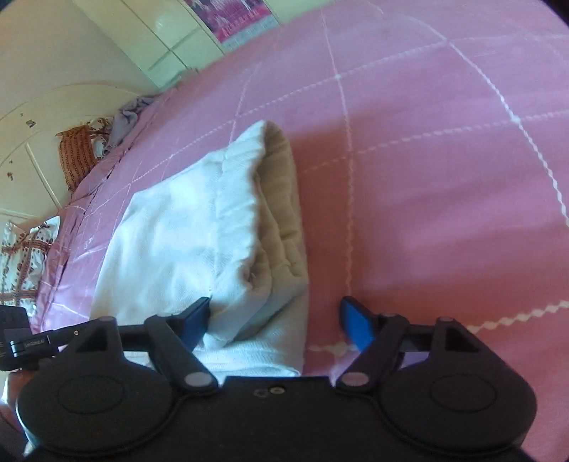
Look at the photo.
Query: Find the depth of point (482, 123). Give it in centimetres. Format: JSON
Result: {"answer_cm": 14.8}
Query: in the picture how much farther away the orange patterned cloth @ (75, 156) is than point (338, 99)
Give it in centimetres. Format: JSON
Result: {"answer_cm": 62.4}
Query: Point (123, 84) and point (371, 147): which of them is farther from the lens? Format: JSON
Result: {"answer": "point (123, 84)"}
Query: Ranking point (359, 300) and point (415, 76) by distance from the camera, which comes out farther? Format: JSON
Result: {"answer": "point (415, 76)"}
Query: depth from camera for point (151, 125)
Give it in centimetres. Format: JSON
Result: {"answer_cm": 83.5}
